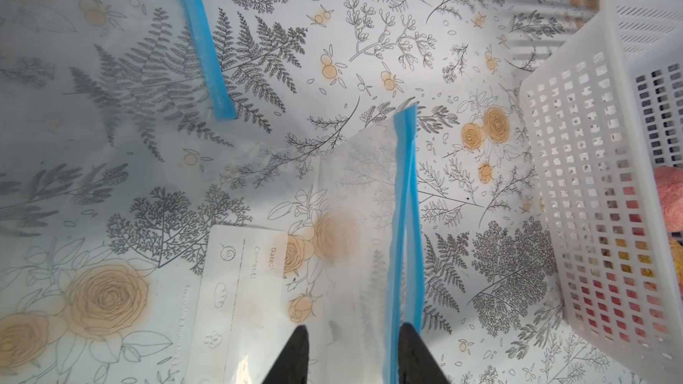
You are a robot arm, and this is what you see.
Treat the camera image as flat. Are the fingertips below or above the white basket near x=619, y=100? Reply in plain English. In the camera image, the fingertips are below the white basket near x=619, y=100.
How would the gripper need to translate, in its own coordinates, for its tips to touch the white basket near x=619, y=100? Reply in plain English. Estimate: 20.6 centimeters to the right, 5.6 centimeters up and 14.3 centimeters forward.
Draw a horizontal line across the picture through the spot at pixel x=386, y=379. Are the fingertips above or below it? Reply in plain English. The fingertips appear above the spot at pixel x=386, y=379 in the picture.
